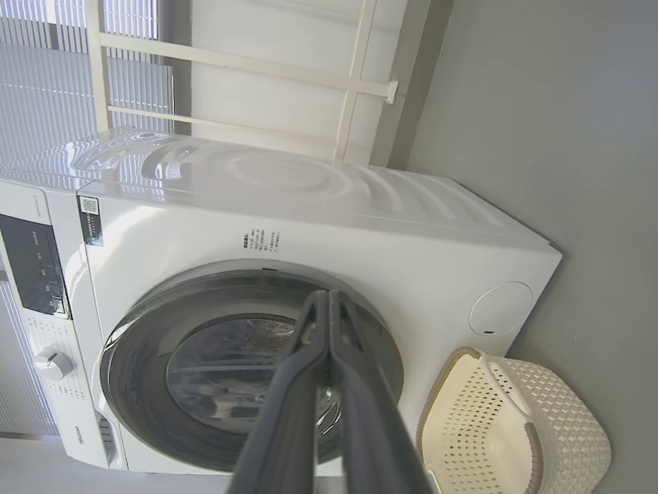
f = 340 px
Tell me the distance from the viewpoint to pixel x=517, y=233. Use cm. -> 53.4
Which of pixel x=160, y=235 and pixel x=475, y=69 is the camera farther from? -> pixel x=475, y=69
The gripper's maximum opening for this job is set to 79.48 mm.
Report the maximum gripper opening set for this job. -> The maximum gripper opening is set to 79.48 mm.
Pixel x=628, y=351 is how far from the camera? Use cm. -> 41.9
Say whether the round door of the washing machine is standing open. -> No, the round door is closed.
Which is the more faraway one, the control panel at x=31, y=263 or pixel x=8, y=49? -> pixel x=8, y=49
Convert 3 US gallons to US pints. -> 24 US pints
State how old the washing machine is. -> The photo can't show how old the washing machine is.
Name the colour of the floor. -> Grey
